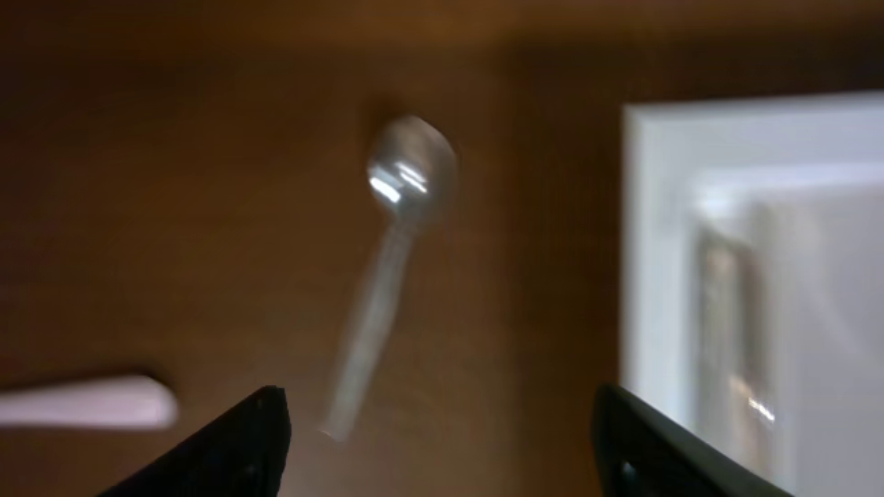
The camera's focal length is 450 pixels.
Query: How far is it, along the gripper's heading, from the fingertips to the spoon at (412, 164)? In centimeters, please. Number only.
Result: 11.2
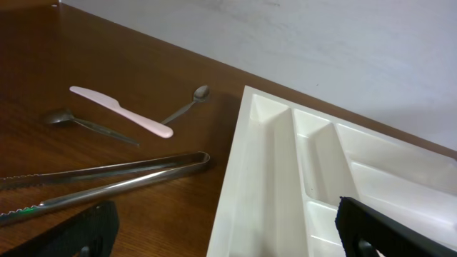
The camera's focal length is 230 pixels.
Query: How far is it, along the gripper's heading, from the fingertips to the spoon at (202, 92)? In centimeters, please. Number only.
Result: 37.7
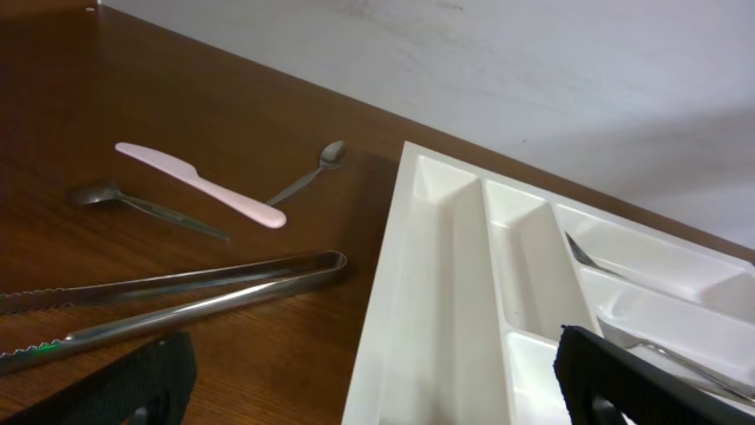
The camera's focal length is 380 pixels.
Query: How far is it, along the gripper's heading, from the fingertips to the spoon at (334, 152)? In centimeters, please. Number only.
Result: 37.6
